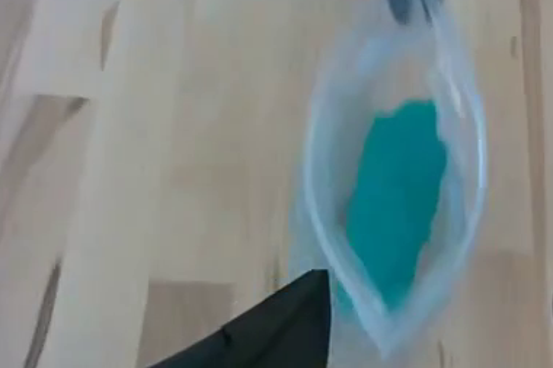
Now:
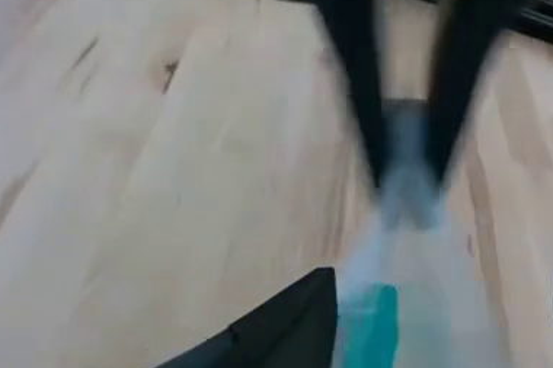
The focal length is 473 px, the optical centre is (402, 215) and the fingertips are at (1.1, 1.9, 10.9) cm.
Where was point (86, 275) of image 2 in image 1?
[183, 84]
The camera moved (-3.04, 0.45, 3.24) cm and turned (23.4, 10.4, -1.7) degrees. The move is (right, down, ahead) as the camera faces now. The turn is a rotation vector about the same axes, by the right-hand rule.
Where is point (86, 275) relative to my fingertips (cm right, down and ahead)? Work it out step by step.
In image 1: (183, 84)
Lens distortion: small
Without the rotation = (183, 84) rotated by (-23.4, -10.4, 1.7) degrees = (78, 270)
Disparity in x = 78 - 86 = -8 px, too small to triangulate
Depth by eye ≈ 22.4 cm
Right of the camera = (x - centre x) × depth / focal length = (86 - 402) × 22.4 / 473 = -15.0 cm
Down from the camera = (y - centre y) × depth / focal length = (275 - 215) × 22.4 / 473 = 2.8 cm
Offset = (right, down, depth) - fingertips = (-15.0, 2.8, 22.4) - (1.1, 1.9, 10.9) = (-16.1, 0.9, 11.5) cm
Would closing now pinch that exact spot? no
